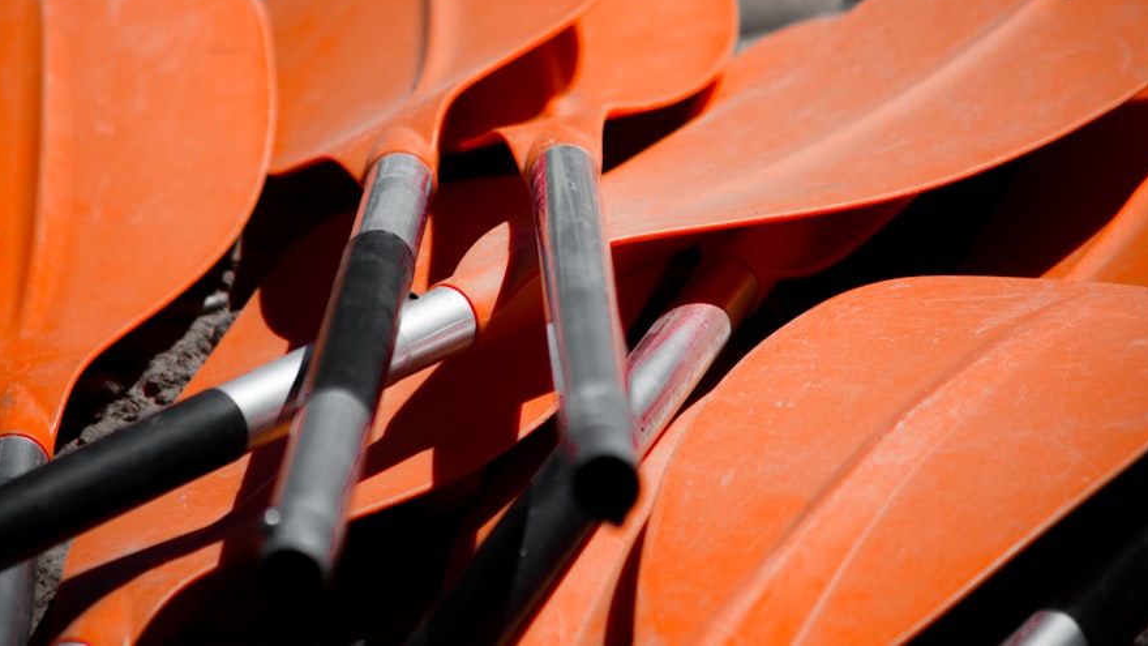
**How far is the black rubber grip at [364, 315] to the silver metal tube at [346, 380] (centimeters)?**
7.3 cm

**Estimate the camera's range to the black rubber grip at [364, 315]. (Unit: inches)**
37.0 in

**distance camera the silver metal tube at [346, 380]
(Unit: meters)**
0.875 m

